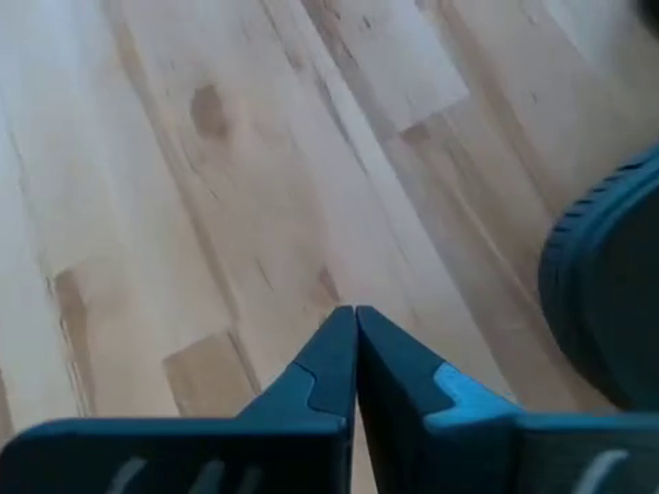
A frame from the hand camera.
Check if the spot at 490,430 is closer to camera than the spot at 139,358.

yes

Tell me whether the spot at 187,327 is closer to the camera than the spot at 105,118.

yes

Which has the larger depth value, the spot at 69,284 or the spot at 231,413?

the spot at 69,284

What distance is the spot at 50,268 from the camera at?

8.6 inches

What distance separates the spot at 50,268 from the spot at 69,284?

0.6 inches

